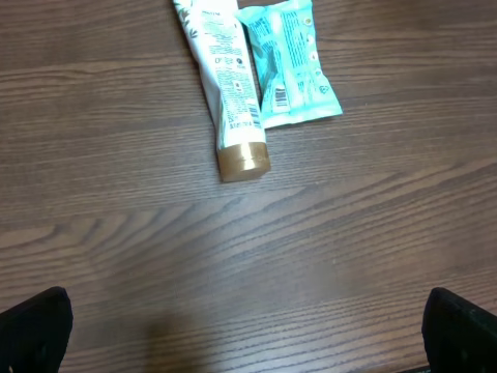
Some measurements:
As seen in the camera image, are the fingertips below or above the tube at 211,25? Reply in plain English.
In the camera image, the fingertips are below the tube at 211,25.

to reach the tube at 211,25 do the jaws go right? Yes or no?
no

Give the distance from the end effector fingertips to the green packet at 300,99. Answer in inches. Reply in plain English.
The Euclidean distance from the gripper fingertips to the green packet at 300,99 is 11.1 inches.

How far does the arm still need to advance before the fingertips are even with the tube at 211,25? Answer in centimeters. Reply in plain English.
The fingertips would come level with the tube at 211,25 after a forward move of 29.5 centimeters.

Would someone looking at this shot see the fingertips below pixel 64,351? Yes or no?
No.

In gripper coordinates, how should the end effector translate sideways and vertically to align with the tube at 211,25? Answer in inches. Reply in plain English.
To center the tube at 211,25 on the tool axis, the gripper moves 1.2 inches left and 2.8 inches up.

